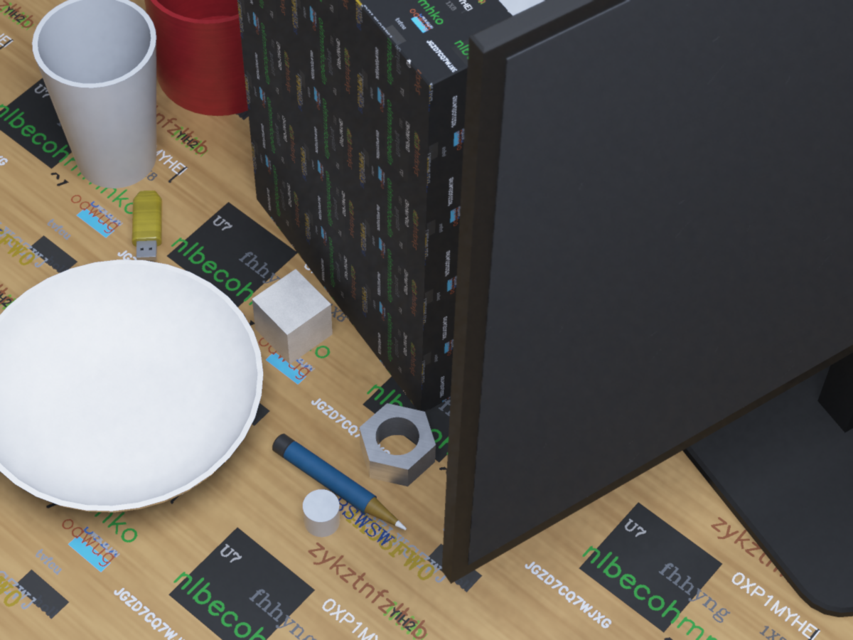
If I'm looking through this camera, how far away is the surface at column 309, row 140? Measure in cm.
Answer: 105.7
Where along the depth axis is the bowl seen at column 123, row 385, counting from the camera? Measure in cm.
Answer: 112.3
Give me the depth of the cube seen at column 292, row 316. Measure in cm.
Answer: 111.7
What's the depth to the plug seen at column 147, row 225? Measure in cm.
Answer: 117.8
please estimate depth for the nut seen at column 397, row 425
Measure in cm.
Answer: 110.3
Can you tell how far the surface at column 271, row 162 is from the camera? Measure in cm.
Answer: 113.7
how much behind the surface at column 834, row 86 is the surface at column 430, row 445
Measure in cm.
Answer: 34.1
